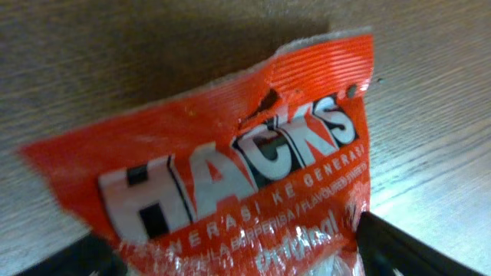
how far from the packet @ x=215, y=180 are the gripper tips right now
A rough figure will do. 3 cm.
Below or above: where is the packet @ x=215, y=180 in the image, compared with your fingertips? Above.
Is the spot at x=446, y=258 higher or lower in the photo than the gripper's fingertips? Lower.
